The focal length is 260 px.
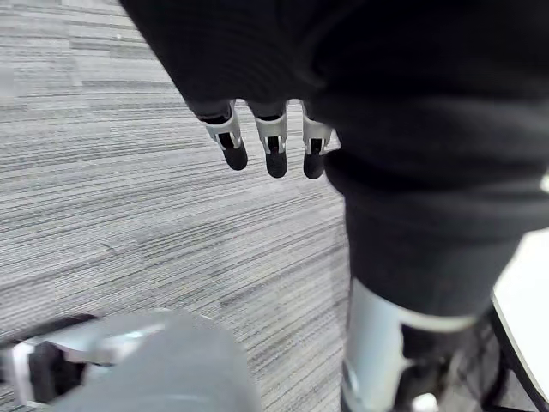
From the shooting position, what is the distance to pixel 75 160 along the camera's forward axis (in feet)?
1.627

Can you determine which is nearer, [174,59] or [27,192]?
[174,59]

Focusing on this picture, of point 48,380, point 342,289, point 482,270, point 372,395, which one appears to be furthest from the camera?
point 342,289

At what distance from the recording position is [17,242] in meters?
0.417

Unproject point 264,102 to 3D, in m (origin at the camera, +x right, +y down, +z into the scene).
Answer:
(-0.005, -0.034, 0.079)

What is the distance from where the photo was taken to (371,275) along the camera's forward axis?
7.3 cm

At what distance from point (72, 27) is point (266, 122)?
73.7 centimetres

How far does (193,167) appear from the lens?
59.8cm

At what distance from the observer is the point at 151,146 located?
1.871 ft

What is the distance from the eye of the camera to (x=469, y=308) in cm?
6.6

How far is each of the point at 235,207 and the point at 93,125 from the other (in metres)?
0.331

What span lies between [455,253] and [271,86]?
0.063 meters

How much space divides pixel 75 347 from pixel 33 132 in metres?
0.432

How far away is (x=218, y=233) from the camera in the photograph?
0.574 m

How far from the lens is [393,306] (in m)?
0.070

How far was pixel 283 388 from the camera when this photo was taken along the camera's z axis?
0.527 meters

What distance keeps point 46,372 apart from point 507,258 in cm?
40.0

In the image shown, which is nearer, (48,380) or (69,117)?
(48,380)

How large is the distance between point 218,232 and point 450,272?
0.544m

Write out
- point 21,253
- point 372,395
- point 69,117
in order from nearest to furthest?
point 372,395
point 21,253
point 69,117

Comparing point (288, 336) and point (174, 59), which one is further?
point (288, 336)

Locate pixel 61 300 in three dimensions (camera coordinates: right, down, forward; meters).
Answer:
(-0.355, 0.140, 0.418)

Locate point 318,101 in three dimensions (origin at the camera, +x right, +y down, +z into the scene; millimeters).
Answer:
(9, -28, 65)
